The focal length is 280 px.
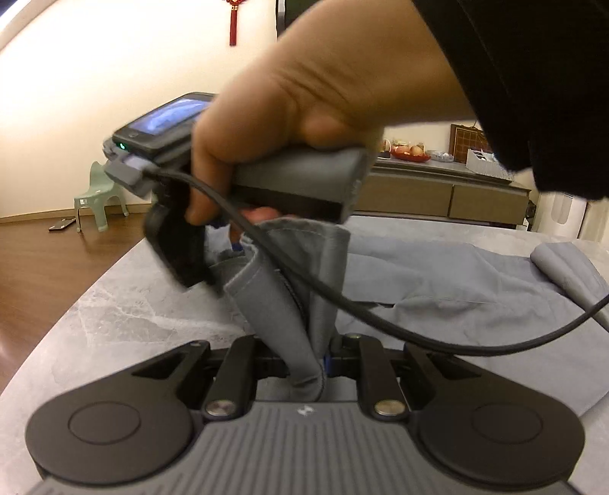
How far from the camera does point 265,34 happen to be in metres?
1.322

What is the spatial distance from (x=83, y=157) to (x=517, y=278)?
270.5 centimetres

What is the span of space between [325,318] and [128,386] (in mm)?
68

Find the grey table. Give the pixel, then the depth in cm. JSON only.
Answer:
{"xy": [126, 305], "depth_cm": 28.9}

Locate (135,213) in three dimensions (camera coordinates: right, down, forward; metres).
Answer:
(-1.369, -0.366, 1.952)

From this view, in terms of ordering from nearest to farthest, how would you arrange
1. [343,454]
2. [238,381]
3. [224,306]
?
[343,454]
[238,381]
[224,306]

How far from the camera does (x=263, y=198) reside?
133 mm

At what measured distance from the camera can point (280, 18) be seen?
3.937 ft

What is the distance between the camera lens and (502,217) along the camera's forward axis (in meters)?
1.378

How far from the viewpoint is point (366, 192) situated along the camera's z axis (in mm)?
1399

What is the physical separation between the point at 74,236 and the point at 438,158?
261.9 cm

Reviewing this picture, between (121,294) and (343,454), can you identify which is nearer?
(343,454)

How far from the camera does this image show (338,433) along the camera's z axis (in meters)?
0.054

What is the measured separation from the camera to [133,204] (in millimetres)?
1926

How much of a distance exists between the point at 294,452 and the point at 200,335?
0.235 m

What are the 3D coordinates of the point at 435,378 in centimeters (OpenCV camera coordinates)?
(3.7, 3.4, 7.0)

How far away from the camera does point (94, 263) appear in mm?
1317

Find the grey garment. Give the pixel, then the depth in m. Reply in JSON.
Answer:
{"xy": [457, 282], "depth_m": 0.348}
